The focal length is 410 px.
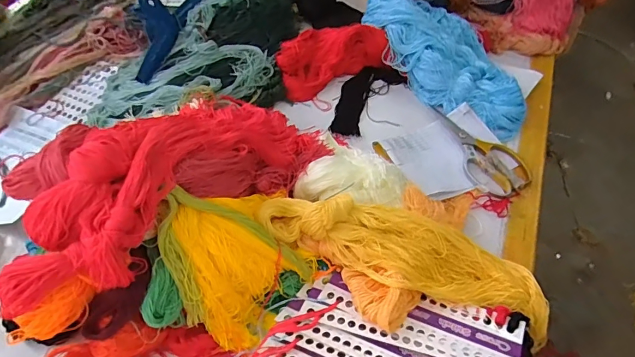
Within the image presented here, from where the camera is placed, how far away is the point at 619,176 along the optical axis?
1.600m

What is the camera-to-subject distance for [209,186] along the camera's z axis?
52.6 centimetres

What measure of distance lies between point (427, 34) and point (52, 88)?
2.415ft

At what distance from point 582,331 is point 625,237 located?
1.419 feet

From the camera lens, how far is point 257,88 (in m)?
0.777

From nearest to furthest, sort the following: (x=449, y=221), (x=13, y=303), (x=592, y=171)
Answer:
(x=13, y=303)
(x=449, y=221)
(x=592, y=171)

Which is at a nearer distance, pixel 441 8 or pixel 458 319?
pixel 458 319

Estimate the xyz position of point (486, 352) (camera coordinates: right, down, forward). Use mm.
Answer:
(195, 200, 476)

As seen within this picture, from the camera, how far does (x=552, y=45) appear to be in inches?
34.12

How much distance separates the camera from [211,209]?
51.9cm

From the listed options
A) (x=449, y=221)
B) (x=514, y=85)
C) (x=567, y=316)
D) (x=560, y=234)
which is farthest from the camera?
(x=560, y=234)

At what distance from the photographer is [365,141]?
2.409 feet

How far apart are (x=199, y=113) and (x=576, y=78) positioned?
5.874 feet

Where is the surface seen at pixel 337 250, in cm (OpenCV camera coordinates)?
(2.7, 9.6, 55.4)

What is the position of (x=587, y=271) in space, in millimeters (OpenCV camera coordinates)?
(863, 297, 1323)

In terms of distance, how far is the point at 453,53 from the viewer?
0.785 meters

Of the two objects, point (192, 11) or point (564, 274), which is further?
point (564, 274)

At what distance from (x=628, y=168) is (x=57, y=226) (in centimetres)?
192.5

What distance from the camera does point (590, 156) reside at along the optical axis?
1.641 metres

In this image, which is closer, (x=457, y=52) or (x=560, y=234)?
(x=457, y=52)

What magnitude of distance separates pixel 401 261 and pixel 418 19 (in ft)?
1.654

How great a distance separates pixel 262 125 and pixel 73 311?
0.345m

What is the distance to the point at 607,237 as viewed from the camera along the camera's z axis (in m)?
1.408
